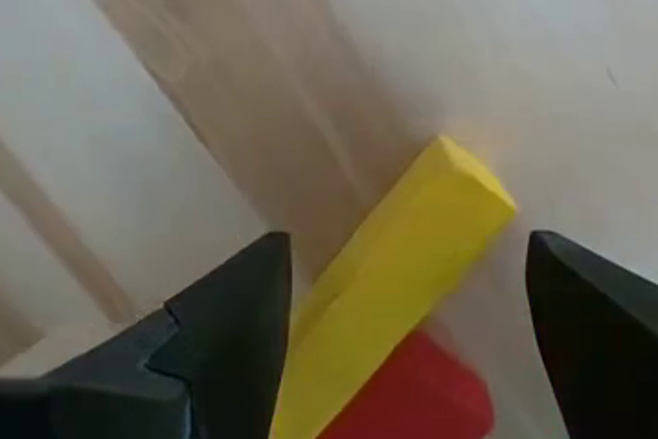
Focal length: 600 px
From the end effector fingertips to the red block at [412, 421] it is 1.5 inches.
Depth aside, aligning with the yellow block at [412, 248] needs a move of 0.0 inches to the left and 0.2 inches up.
